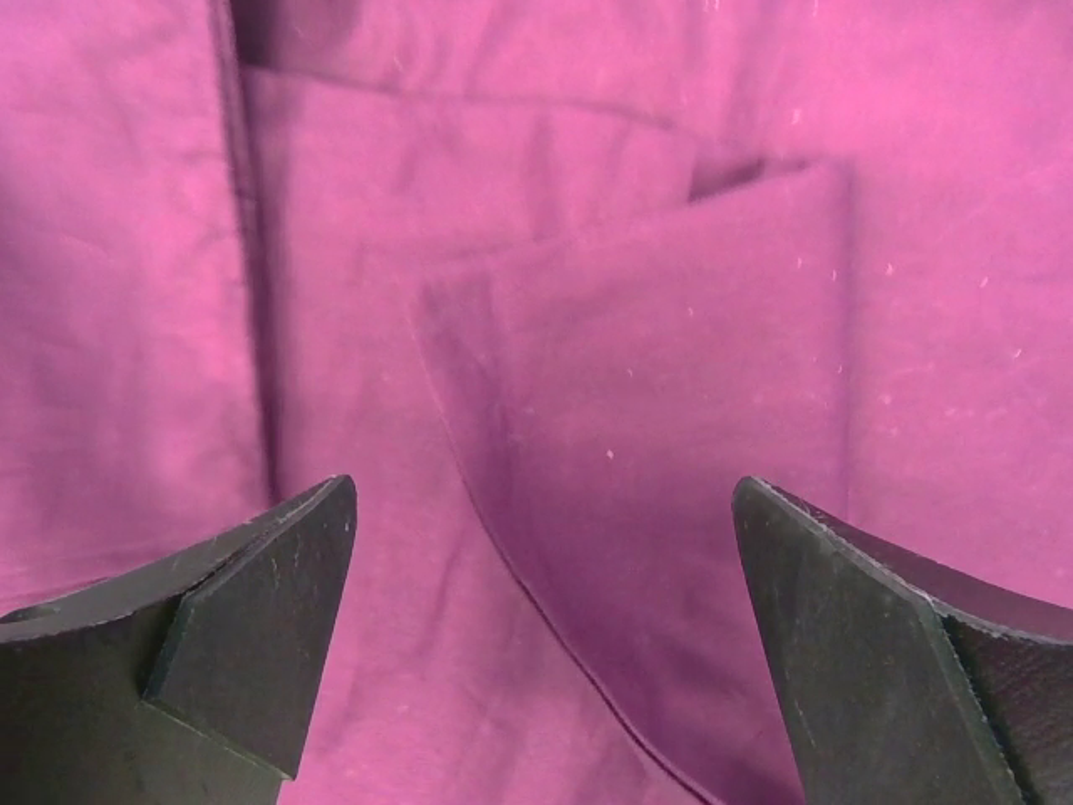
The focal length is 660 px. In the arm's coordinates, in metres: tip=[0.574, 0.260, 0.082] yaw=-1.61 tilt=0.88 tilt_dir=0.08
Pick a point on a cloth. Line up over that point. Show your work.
Cloth: pixel (549, 269)
Spot straight below the gripper: (571, 468)
Gap right in the picture ≈ -0.006 m
Gap up in the picture ≈ 0.062 m
Picture right, in the arm's axes = (cos(yaw), sin(yaw)) = (cos(-1.61), sin(-1.61)) = (-0.039, -0.999)
Picture up, in the arm's axes = (-sin(yaw), cos(yaw)) = (0.999, -0.039)
Move = gap right × picture right + gap up × picture up = -0.006 × (-0.039, -0.999) + 0.062 × (0.999, -0.039) = (0.062, 0.004) m
Goal = tip + move = (0.574, 0.260) + (0.062, 0.004) = (0.636, 0.264) m
Length of the move = √(0.062² + 0.004²) = 0.062 m
Lined up already (within 0.02 m)? 0.062 ≥ 0.02, so no
